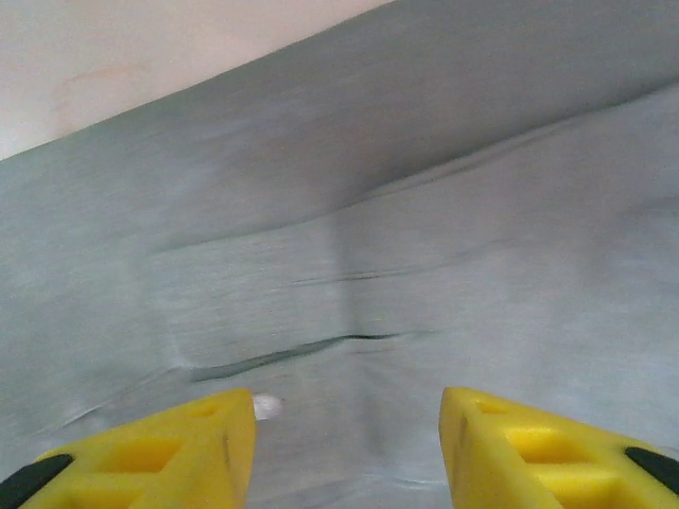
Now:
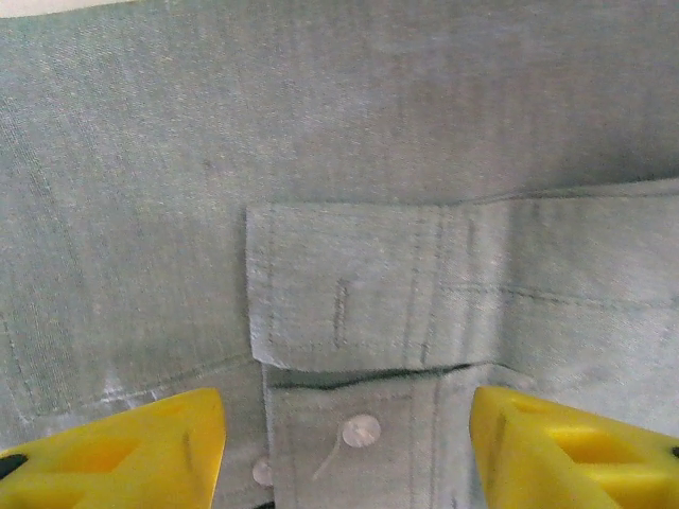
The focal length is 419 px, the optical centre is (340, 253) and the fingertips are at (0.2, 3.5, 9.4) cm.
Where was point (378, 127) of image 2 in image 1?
[218, 186]
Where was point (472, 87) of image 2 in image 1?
[273, 146]
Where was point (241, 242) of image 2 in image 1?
[144, 283]
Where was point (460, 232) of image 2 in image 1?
[297, 244]
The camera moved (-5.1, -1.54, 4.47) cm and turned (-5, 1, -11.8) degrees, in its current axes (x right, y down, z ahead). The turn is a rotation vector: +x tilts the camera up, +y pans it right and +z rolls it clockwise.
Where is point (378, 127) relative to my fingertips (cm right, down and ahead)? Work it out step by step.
Match in image 1: (218, 186)
Lens distortion: small
With the camera's turn undone = (218, 186) rotated by (5, -1, 11.8) degrees = (228, 123)
Disparity in x = 228 - 378 = -150 px
Pixels from centre = 228 - 340 = -112 px
Depth = (focal length * move right - pixels from centre * move ahead) / disparity = (419 * (-5.1) - (-112) * 4.47) / (-150) = (-2136.9 - (-500.64)) / (-150) = -1636.26 / (-150) = 10.9 cm
Right of the camera = (x - centre x) * depth / focal length = (378 - 340) * 10.9 / 419 = 1.0 cm
Down from the camera = (y - centre y) * depth / focal length = (127 - 253) * 10.9 / 419 = -3.3 cm
Offset = (right, down, depth) - fingertips = (1.0, -3.3, 10.9) - (0.2, 3.5, 9.4) = (0.8, -6.8, 1.5) cm
If I closed now, would that point be between the fingertips? no
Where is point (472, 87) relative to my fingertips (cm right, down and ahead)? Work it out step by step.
Match in image 1: (273, 146)
Lens distortion: small
With the camera's turn undone = (273, 146) rotated by (5, -1, 11.8) degrees = (291, 93)
Disparity in x = 291 - 472 = -181 px
Pixels from centre = 291 - 340 = -49 px
Depth = (focal length * move right - pixels from centre * move ahead) / disparity = (419 * (-5.1) - (-49) * 4.47) / (-181) = (-2136.9 - (-219.03)) / (-181) = -1917.87 / (-181) = 10.6 cm
Right of the camera = (x - centre x) * depth / focal length = (472 - 340) * 10.6 / 419 = 3.3 cm
Down from the camera = (y - centre y) * depth / focal length = (87 - 253) * 10.6 / 419 = -4.2 cm
Offset = (right, down, depth) - fingertips = (3.3, -4.2, 10.6) - (0.2, 3.5, 9.4) = (3.1, -7.7, 1.2) cm
If I closed now, would that point be between the fingertips? no
